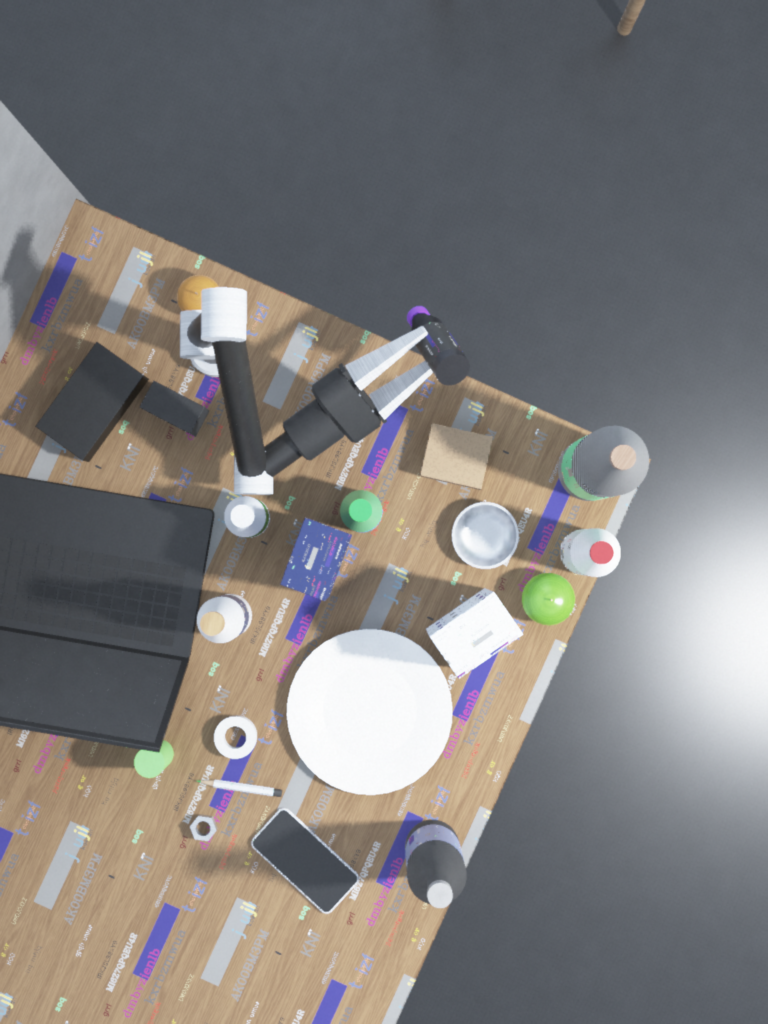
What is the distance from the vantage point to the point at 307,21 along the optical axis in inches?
121.47

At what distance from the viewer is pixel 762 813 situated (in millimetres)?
3052

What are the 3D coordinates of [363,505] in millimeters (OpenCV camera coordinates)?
(-27, -9, 2044)

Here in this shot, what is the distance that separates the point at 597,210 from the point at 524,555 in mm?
1145

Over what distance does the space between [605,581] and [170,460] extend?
1174mm

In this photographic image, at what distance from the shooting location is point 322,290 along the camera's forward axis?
3.074 metres

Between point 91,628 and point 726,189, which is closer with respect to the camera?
point 91,628

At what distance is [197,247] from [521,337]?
0.667 meters

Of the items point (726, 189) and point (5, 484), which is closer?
point (5, 484)

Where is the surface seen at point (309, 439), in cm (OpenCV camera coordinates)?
(-9.8, -9.6, 204.3)

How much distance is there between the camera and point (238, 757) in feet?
7.033

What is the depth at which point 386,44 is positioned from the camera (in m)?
3.084

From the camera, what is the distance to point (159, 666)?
6.981ft

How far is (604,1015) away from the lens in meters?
3.044

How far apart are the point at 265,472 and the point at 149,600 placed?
0.259 metres

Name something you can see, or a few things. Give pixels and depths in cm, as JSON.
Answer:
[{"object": "box", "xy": [316, 559], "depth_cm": 199.8}]

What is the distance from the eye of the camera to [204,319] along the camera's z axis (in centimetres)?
180.2

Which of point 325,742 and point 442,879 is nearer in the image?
point 442,879
